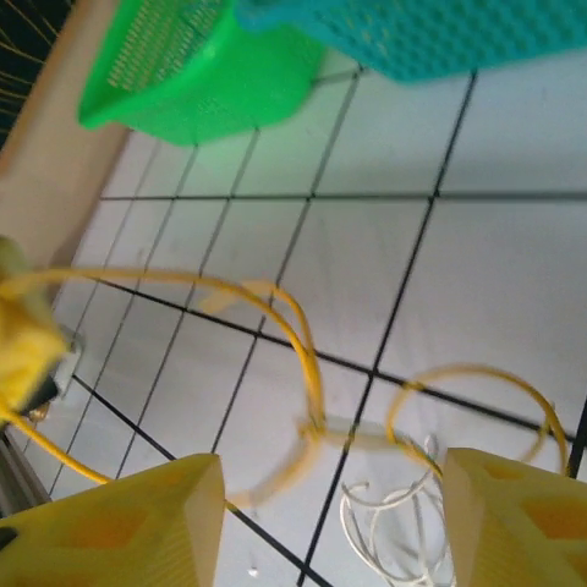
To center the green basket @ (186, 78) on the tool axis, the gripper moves 8.8 cm to the left and 6.1 cm up.
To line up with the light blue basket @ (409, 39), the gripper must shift right.
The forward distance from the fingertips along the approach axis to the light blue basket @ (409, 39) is 20.5 cm.
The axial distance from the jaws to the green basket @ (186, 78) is 26.7 cm.
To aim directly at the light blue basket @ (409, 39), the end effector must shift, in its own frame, up.
